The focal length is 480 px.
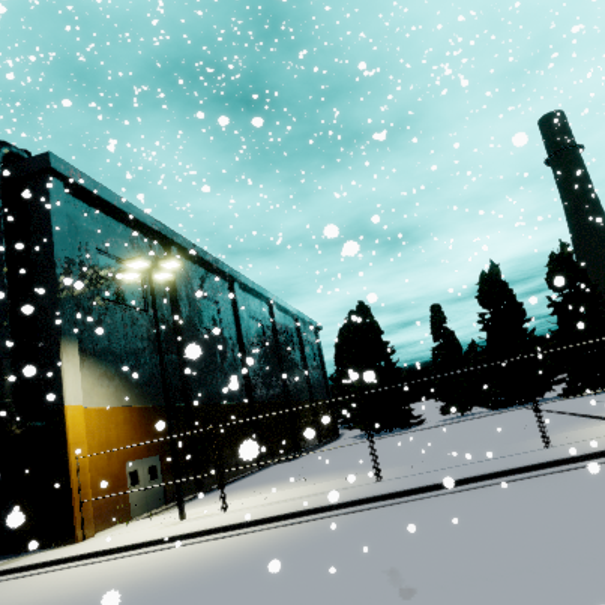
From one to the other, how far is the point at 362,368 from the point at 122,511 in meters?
35.7

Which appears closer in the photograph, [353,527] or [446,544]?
[446,544]

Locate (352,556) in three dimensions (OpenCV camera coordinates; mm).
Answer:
(992, 4947, 9267)

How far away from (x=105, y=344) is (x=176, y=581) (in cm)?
1491

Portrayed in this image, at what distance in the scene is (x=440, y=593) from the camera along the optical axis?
6496 millimetres

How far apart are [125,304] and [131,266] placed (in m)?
7.20

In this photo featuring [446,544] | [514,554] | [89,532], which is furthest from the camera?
[89,532]

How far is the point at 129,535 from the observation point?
17230 millimetres

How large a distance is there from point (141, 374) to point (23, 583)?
1183 centimetres

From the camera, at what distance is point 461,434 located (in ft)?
90.1

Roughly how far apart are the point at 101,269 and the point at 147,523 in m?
12.2

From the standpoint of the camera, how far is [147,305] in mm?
27946

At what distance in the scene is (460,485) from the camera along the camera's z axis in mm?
13039

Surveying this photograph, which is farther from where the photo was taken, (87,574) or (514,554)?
(87,574)

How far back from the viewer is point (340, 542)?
1051cm

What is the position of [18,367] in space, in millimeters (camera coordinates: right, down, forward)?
(-11480, 2678, 20881)

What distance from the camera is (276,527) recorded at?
13776 millimetres

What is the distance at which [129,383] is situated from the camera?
2447 cm

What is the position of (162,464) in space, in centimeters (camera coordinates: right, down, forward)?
(-702, 834, 2538)

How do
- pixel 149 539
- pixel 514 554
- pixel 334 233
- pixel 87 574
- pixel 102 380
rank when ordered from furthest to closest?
pixel 102 380 > pixel 149 539 > pixel 87 574 > pixel 514 554 > pixel 334 233

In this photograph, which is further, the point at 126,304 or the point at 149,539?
the point at 126,304

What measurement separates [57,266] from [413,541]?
18.0m

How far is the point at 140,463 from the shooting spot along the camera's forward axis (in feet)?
78.4
